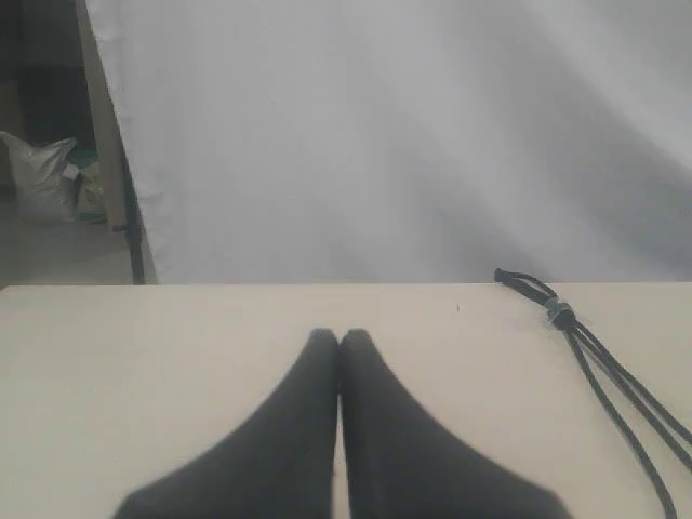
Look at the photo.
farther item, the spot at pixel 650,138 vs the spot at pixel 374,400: the spot at pixel 650,138
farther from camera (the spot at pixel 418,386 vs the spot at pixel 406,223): the spot at pixel 406,223
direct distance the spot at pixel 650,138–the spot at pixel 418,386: 26.8 inches
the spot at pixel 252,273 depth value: 39.0 inches
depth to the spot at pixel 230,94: 34.7 inches
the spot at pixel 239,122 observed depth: 35.3 inches
